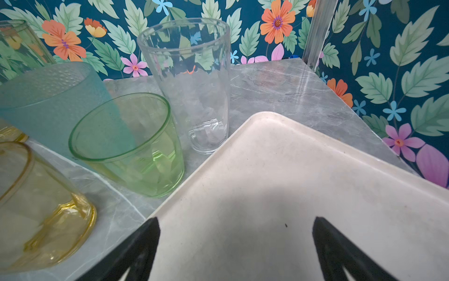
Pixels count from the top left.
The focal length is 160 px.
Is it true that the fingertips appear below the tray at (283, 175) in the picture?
Yes.
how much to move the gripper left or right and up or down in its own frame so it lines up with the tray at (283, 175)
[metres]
The sideways and vertical offset from the gripper's axis to the tray at (283, 175) is 0.065 metres right and 0.046 metres down.
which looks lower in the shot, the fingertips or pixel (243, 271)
Pixel (243, 271) is lower in the shot.
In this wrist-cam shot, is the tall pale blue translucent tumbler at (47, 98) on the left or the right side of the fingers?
For the tall pale blue translucent tumbler at (47, 98), it's left.
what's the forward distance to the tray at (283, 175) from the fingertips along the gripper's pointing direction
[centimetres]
The tray at (283, 175) is 9.7 centimetres ahead.
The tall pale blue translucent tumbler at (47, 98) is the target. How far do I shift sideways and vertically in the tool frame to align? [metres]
The alignment correction needed for the tall pale blue translucent tumbler at (47, 98) in the tool frame is 0.152 metres left and 0.054 metres up.
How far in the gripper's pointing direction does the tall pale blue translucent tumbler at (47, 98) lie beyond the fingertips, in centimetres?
6.8 centimetres or so.
